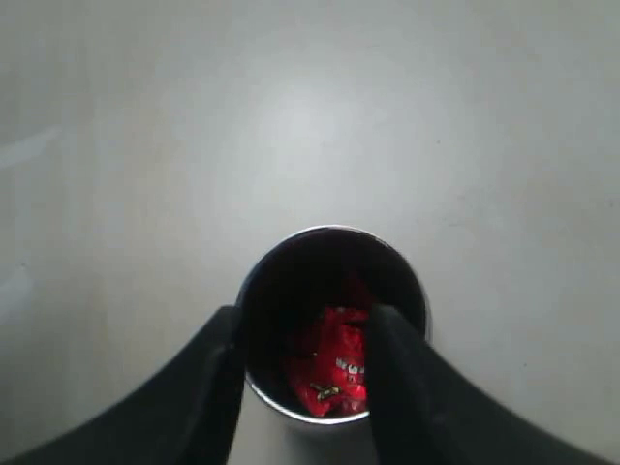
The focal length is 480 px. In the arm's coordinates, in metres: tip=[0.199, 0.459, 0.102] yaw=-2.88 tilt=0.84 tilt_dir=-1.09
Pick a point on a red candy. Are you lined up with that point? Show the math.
Red candy: pixel (334, 373)
Going straight down, the gripper lands at: (345, 375)
Error right in the image ≈ -0.004 m
Error up in the image ≈ 0.001 m
Image right, in the arm's axes = (cos(yaw), sin(yaw)) = (cos(-2.88), sin(-2.88)) = (-0.966, -0.259)
Image up, in the arm's axes = (-sin(yaw), cos(yaw)) = (0.259, -0.966)
Move = error right × image right + error up × image up = -0.004 × (-0.966, -0.259) + 0.001 × (0.259, -0.966) = (0.004, 0.000) m
Goal = tip + move = (0.199, 0.459) + (0.004, 0.000) = (0.203, 0.459) m
Distance to move = √(0.004² + 0.000²) = 0.004 m
Lined up (within 0.02 m)? 0.004 < 0.02, so yes
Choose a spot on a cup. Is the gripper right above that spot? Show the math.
Cup: pixel (329, 232)
Going straight down, the gripper lands at: (345, 375)
Error right in the image ≈ -0.001 m
Error up in the image ≈ 0.047 m
Image right, in the arm's axes = (cos(yaw), sin(yaw)) = (cos(-2.88), sin(-2.88)) = (-0.966, -0.259)
Image up, in the arm's axes = (-sin(yaw), cos(yaw)) = (0.259, -0.966)
Move = error right × image right + error up × image up = -0.001 × (-0.966, -0.259) + 0.047 × (0.259, -0.966) = (0.013, -0.045) m
Goal = tip + move = (0.199, 0.459) + (0.013, -0.045) = (0.212, 0.414) m
Distance to move = √(0.013² + (-0.045)²) = 0.047 m
Lined up (within 0.02 m)? 0.047 ≥ 0.02, so no
